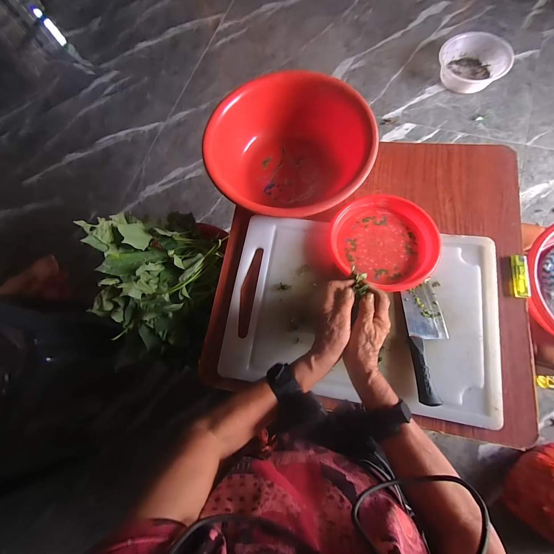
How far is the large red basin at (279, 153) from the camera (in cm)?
54.1
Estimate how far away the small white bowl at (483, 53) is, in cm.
111.0
